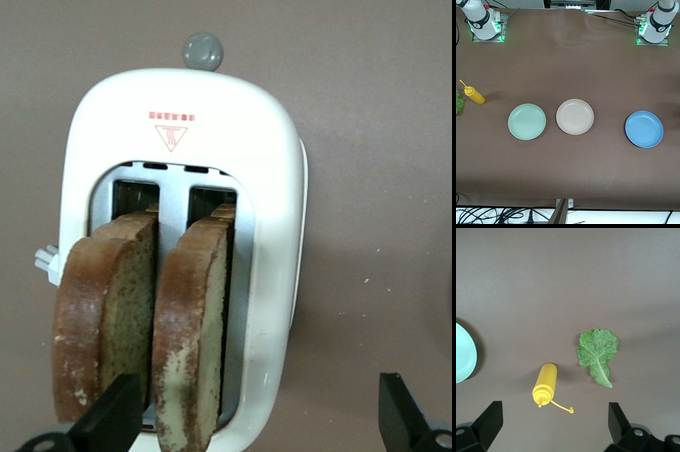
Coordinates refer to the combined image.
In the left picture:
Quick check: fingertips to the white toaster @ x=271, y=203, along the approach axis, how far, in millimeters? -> 53 mm
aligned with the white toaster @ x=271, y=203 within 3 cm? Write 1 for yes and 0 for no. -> 0
